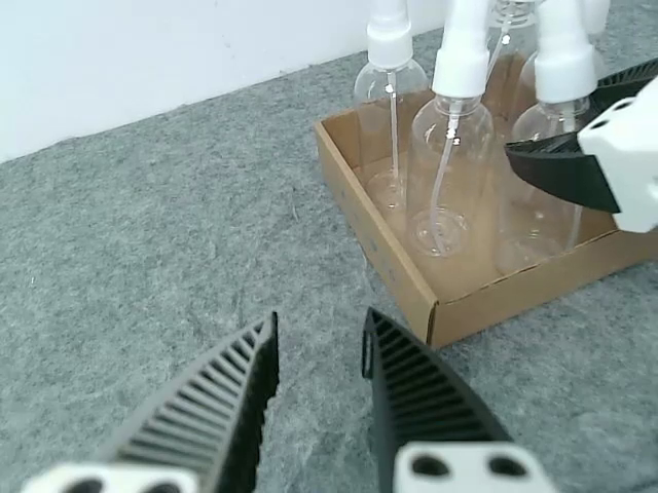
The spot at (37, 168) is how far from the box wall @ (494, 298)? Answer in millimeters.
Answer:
Approximately 417 mm.
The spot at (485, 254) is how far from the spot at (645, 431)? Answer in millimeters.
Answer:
Approximately 128 mm.
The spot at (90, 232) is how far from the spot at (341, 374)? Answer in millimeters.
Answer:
Approximately 238 mm.
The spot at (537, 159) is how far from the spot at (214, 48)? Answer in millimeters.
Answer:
Approximately 376 mm.
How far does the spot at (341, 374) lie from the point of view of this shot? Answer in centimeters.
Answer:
26.4 cm from the camera.
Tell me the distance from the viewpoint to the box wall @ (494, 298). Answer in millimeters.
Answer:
243 mm from the camera.
